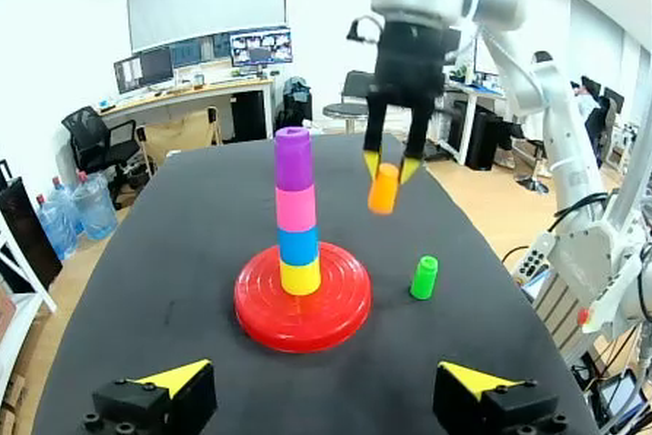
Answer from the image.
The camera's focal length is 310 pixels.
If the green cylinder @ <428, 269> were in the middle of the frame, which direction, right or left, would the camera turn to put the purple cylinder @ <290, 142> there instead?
Left
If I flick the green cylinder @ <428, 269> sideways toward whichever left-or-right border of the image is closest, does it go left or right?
Right
